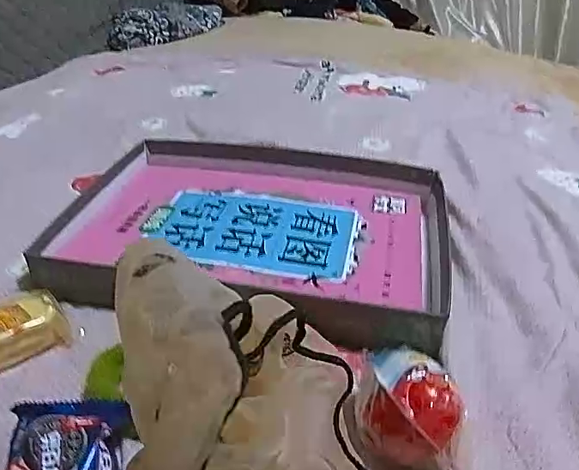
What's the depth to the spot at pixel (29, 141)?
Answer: 0.613m
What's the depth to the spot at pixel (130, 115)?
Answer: 0.679m
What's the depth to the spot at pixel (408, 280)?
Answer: 0.387m
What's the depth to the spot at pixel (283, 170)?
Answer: 0.529m
